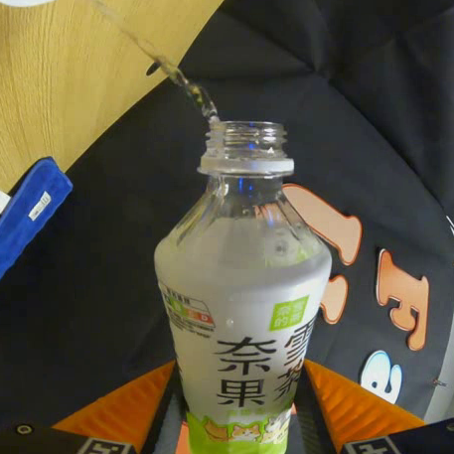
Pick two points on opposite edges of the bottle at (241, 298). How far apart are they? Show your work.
Real size ≈ 4.8 cm
Edges: (158, 278), (314, 317)
Size in the image = √((314 − 158)² + (317 − 278)²) = 161 px
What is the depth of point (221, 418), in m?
0.101
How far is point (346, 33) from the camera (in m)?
0.699
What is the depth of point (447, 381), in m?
1.010
